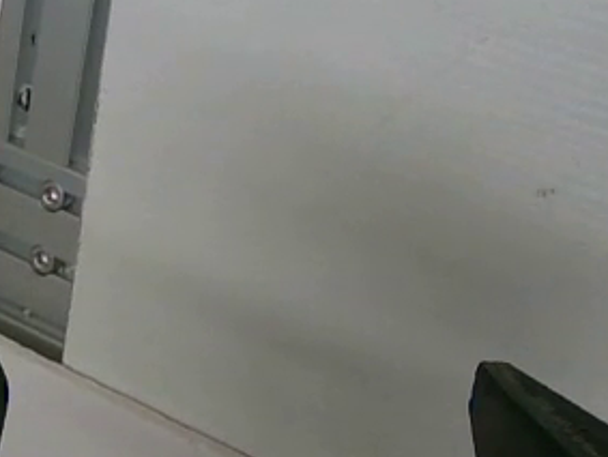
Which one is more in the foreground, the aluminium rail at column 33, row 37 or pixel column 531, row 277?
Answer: pixel column 531, row 277
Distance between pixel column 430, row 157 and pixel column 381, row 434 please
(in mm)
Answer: 100
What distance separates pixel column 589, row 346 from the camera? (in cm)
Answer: 26.1
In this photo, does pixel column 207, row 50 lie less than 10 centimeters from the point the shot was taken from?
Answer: No.
